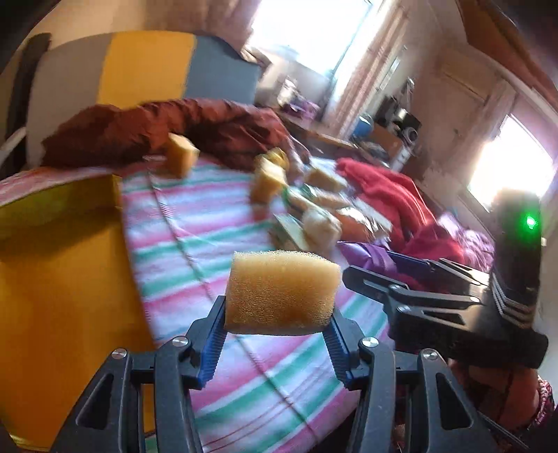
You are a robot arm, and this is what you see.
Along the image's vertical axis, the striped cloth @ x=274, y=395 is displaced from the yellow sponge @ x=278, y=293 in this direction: down.
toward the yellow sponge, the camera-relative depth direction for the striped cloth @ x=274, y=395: closer
